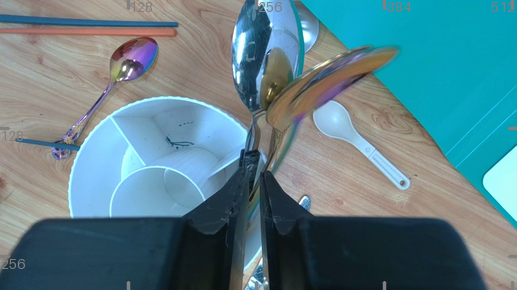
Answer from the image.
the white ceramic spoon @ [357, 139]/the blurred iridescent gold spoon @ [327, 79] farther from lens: the white ceramic spoon
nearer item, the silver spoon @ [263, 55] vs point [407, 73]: the silver spoon @ [263, 55]
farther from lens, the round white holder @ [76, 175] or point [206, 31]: point [206, 31]
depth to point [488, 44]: 26 centimeters
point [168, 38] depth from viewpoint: 27 centimeters
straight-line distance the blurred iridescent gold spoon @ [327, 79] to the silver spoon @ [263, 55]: 3 centimeters
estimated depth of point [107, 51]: 27 centimeters
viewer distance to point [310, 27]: 25 centimeters
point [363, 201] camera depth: 28 centimeters
